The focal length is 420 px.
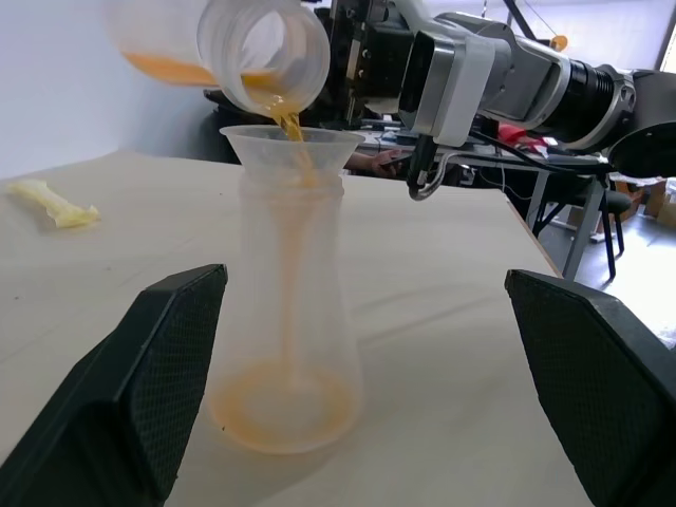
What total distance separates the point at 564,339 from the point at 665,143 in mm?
270

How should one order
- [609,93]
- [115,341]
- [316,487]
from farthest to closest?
[609,93] > [316,487] > [115,341]

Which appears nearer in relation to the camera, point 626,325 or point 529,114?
point 626,325

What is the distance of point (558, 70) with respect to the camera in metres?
0.253

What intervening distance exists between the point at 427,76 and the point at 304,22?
0.055 meters

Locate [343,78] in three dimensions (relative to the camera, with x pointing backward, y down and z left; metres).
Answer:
(-0.197, -0.084, -0.003)

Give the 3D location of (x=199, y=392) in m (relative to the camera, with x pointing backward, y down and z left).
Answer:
(-0.081, 0.027, 0.027)

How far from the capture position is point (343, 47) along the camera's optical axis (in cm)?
18.9

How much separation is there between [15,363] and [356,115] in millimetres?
229

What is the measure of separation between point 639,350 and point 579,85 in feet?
0.848

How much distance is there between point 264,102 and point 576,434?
15.2 centimetres

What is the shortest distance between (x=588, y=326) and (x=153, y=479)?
7.4 centimetres

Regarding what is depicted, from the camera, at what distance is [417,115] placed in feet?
0.609

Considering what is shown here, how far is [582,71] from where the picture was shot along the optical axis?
26.3 cm

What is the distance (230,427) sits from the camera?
0.192 metres

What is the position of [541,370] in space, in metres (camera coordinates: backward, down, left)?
(-0.085, 0.023, -0.042)

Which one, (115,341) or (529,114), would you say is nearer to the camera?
(115,341)

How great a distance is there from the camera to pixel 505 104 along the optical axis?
0.860 ft

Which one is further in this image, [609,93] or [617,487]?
[609,93]

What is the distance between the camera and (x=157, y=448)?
6.4 cm

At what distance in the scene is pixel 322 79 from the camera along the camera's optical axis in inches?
6.88

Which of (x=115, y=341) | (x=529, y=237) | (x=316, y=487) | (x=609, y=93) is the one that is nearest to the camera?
(x=115, y=341)

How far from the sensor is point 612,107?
26.8 centimetres
